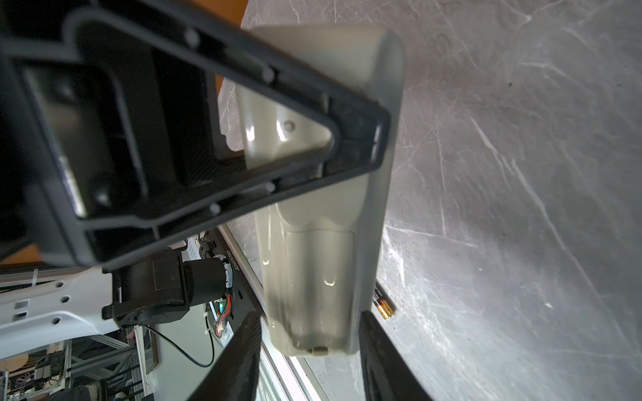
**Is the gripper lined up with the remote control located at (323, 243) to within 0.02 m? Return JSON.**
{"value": false}

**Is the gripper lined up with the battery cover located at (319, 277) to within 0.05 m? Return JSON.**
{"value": true}

